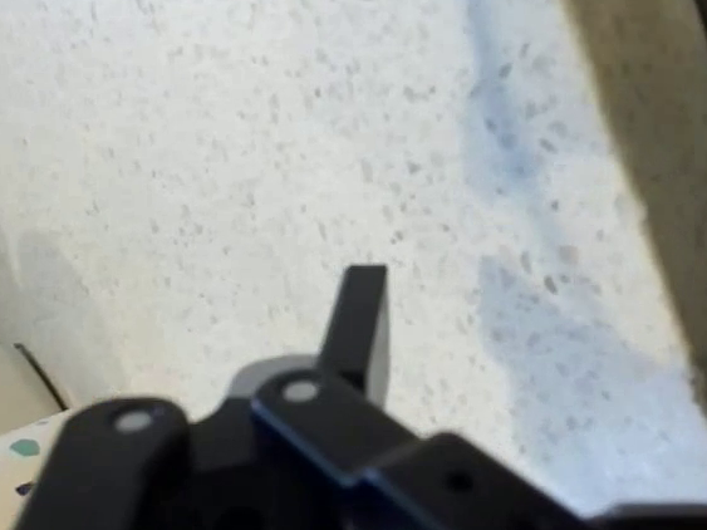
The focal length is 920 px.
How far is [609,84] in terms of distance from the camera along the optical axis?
146mm

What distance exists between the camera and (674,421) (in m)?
0.160

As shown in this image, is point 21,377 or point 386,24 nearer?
point 386,24

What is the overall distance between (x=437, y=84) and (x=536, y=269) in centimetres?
4.0

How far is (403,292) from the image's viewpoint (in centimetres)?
21.1

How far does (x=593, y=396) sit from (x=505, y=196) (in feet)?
0.137

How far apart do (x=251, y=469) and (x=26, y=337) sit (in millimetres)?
417

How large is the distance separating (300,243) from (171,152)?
0.064 metres

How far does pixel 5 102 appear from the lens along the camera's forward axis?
0.382 metres

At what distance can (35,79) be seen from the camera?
346 mm

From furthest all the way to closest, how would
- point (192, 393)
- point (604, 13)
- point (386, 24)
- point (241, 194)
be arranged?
point (192, 393) > point (241, 194) > point (386, 24) > point (604, 13)

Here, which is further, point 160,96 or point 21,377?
point 21,377

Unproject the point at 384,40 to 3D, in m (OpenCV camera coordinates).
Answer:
(0.006, -0.045, 0.182)

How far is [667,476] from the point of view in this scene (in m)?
0.167

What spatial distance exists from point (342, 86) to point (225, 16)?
4.6cm

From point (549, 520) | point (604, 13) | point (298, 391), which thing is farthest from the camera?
point (604, 13)

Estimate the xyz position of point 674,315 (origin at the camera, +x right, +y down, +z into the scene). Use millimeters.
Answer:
(54, 9, 152)

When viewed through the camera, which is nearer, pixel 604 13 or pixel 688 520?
pixel 688 520

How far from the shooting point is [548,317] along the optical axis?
176 millimetres

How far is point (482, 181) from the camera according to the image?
0.175 metres

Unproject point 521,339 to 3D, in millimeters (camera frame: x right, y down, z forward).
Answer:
(34, 15, 184)

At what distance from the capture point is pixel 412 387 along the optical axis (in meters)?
0.223

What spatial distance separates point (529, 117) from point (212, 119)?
115 mm
